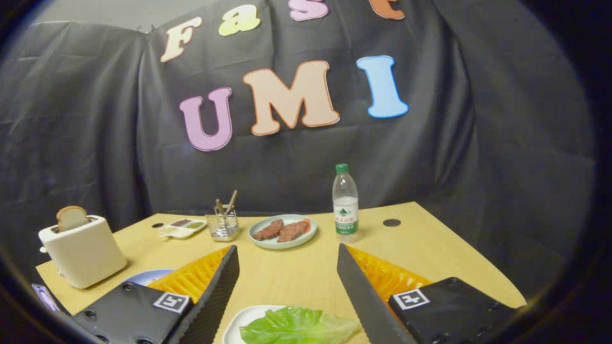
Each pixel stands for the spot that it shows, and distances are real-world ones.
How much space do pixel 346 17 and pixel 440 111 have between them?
2.128 ft

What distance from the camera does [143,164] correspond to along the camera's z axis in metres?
0.94

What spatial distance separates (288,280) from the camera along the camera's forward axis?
1.271 feet

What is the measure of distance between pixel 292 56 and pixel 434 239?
3.054 feet

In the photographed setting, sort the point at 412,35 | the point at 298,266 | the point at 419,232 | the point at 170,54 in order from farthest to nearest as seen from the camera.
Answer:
the point at 170,54 > the point at 412,35 > the point at 419,232 > the point at 298,266

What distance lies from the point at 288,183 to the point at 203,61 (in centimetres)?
82.3

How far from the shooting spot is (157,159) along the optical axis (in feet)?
3.12

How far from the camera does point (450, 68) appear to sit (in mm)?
663

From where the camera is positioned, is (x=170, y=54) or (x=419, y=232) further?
(x=170, y=54)

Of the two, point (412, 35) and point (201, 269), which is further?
point (412, 35)

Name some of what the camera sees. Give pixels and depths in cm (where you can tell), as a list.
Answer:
- bluish plate (149, 276): 32.2 cm
- small white sauce dish (183, 227): 65.1 cm
- white toaster (83, 250)
- green lettuce leaf (296, 332)
- clear water bottle (345, 199)
- small white tray (240, 324)

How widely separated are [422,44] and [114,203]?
1.78 metres

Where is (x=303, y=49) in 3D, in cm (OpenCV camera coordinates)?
(-0.3, -60.8, 76.9)

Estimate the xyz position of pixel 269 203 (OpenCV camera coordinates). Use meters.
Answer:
(-0.161, 0.161, 0.904)

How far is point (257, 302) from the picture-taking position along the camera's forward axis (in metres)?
0.31

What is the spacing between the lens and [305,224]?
0.61 m

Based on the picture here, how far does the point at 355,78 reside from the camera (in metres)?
0.77

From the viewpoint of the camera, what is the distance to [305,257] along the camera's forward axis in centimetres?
47.4
